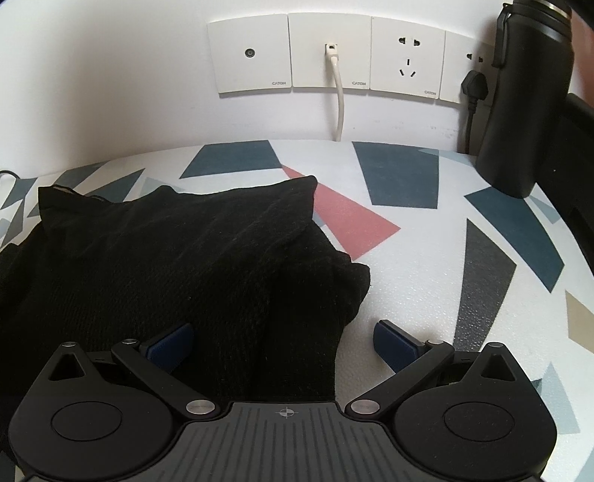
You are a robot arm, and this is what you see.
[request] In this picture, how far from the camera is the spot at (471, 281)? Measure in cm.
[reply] Approximately 17.4 cm.
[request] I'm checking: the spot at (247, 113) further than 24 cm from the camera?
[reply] Yes.
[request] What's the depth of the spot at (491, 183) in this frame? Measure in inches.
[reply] Approximately 10.1 in.
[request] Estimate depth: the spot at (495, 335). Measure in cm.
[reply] Approximately 14.3 cm.
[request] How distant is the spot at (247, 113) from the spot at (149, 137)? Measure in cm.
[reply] Approximately 14.1 cm.
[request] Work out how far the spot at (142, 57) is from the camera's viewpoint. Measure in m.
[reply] Approximately 0.245 m.
